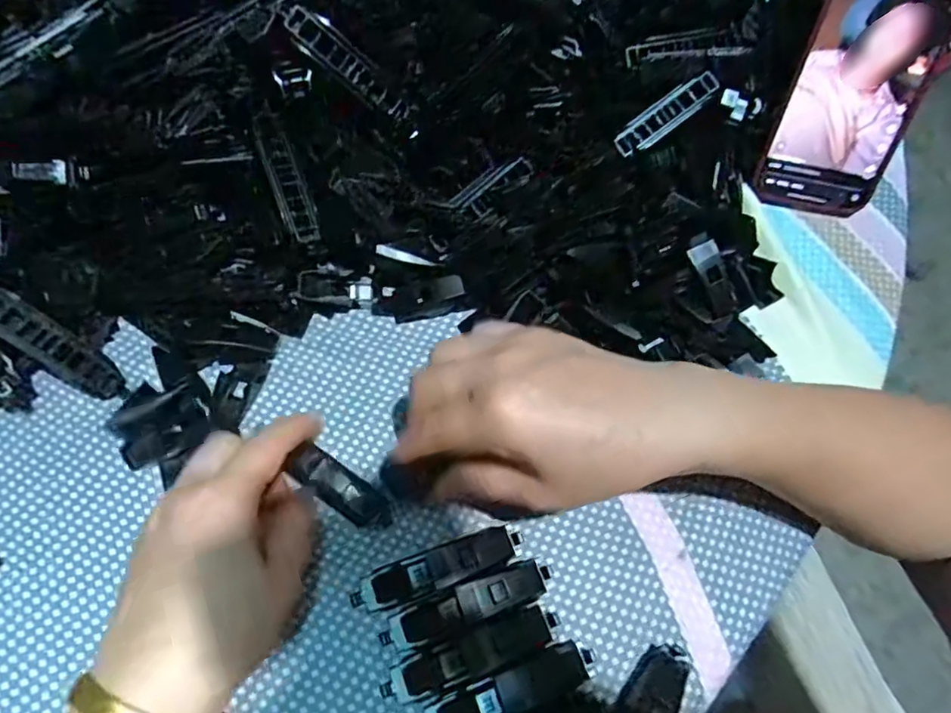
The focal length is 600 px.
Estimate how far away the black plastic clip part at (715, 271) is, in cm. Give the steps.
Endpoints: (696, 237), (731, 314)
Real size ≈ 4.8 cm
Size in pixels = √((731 − 696)² + (314 − 237)²) = 85 px
Distance = focal length × real size ÷ size in pixels = 600 × 4.8 ÷ 85 = 33.9 cm
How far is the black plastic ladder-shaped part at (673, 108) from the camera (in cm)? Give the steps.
Endpoints: (618, 151), (715, 77)
Real size ≈ 7.5 cm
Size in pixels = √((715 − 618)² + (151 − 77)²) = 122 px
Distance = focal length × real size ÷ size in pixels = 600 × 7.5 ÷ 122 = 36.9 cm
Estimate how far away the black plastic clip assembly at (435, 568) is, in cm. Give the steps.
Endpoints: (350, 602), (520, 536)
Real size ≈ 8.5 cm
Size in pixels = √((520 − 350)² + (602 − 536)²) = 182 px
Distance = focal length × real size ÷ size in pixels = 600 × 8.5 ÷ 182 = 28.0 cm
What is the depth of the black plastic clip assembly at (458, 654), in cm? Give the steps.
Endpoints: (383, 696), (555, 618)
Real size ≈ 8.5 cm
Size in pixels = √((555 − 383)² + (696 − 618)²) = 189 px
Distance = focal length × real size ÷ size in pixels = 600 × 8.5 ÷ 189 = 27.0 cm
